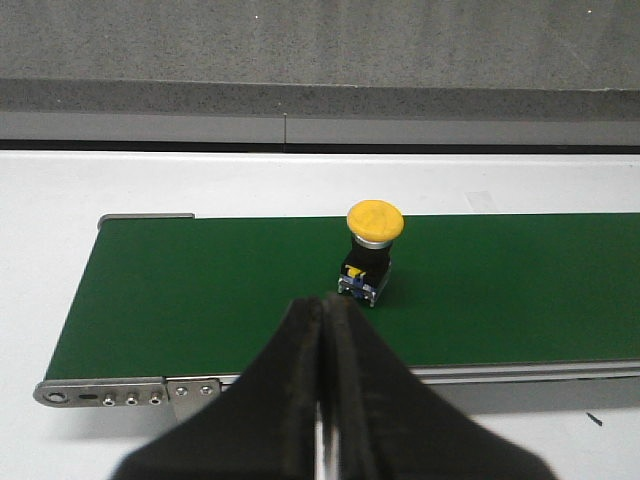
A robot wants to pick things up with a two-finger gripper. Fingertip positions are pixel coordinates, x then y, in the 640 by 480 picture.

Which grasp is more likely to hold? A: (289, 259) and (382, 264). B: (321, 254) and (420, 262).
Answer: B

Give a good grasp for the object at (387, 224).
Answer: [[330, 242], [412, 255]]

